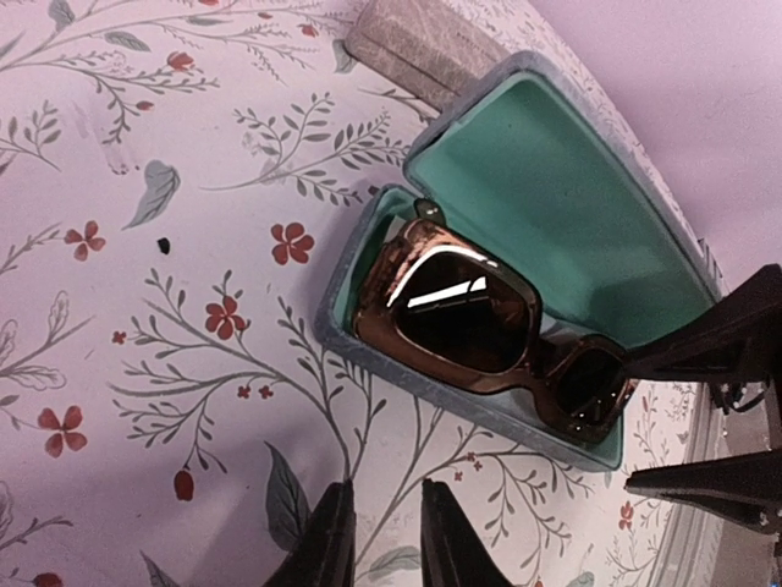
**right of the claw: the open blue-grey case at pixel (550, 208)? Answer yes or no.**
yes

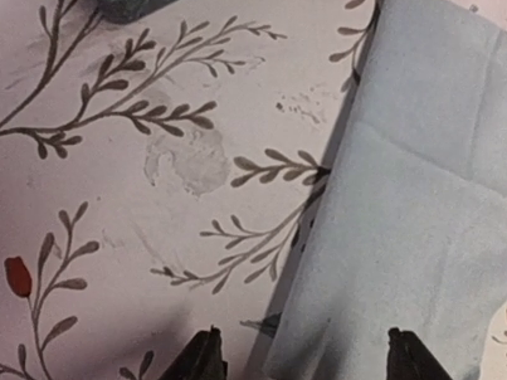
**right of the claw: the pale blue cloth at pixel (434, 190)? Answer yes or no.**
yes

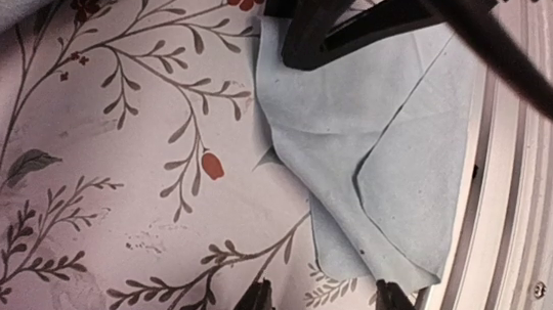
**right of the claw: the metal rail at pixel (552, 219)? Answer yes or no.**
yes

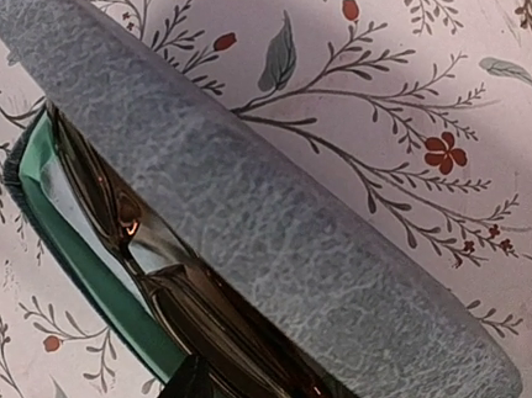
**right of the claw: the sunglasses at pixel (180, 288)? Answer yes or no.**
no

